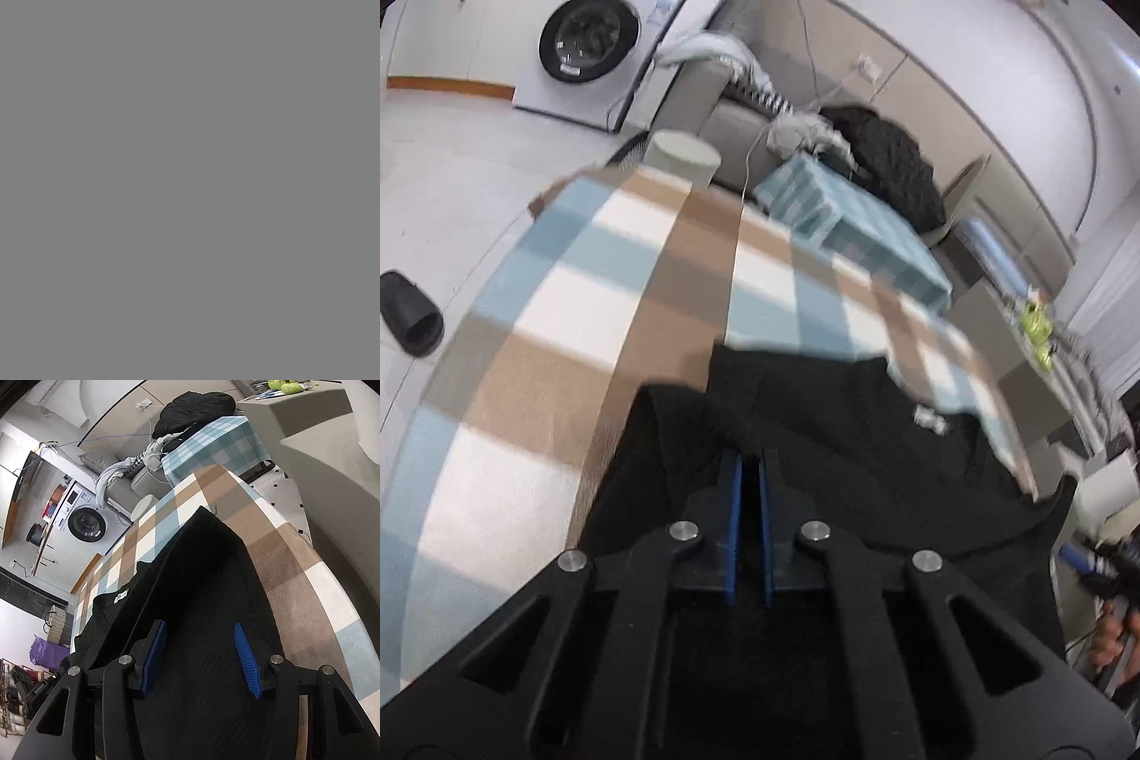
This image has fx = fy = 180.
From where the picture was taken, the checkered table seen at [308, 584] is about 0.14 m away.
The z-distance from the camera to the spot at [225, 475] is 0.31 m.
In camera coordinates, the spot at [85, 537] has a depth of 1.95 m.
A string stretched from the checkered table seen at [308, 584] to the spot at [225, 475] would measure 0.27 m.
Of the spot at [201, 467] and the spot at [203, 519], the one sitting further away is the spot at [201, 467].
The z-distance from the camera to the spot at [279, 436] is 0.43 m.
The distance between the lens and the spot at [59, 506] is 1.64 m.
